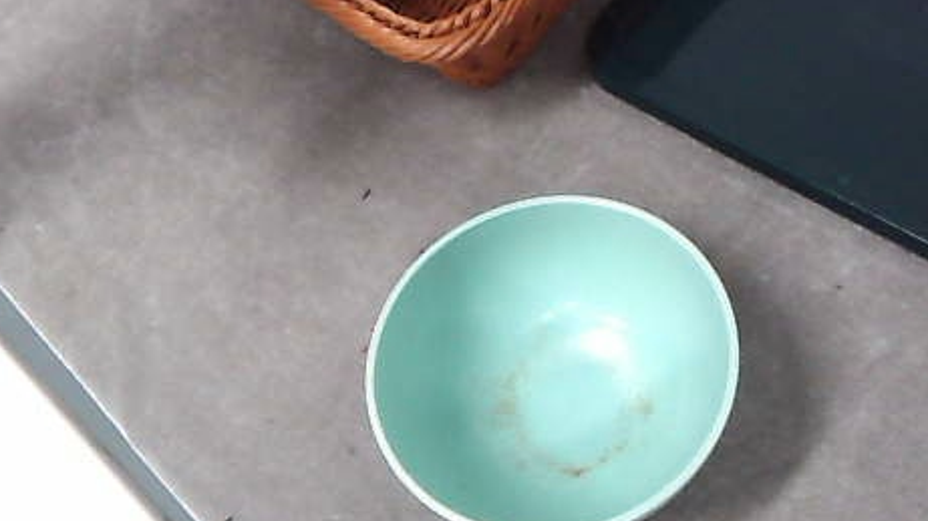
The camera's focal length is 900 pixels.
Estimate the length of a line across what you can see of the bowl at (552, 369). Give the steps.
Real size: about 11.9 cm
Edges: (367, 369), (737, 369)
Apparent size = 737 - 367 = 370 px
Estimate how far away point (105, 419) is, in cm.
41.4
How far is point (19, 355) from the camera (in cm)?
44.6
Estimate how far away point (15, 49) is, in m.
0.539
